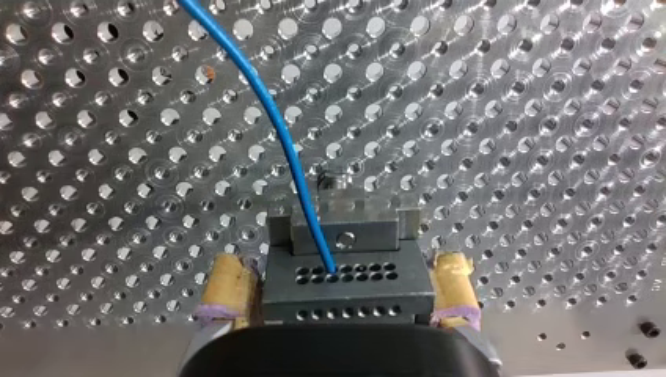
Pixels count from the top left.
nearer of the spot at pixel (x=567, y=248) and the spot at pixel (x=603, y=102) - the spot at pixel (x=603, y=102)
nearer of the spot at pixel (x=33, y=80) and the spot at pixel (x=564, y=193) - the spot at pixel (x=33, y=80)
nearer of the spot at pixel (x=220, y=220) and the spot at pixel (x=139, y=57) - the spot at pixel (x=139, y=57)
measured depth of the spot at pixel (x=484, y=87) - 24.0 cm
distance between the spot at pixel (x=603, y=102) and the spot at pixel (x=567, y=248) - 9.0 cm
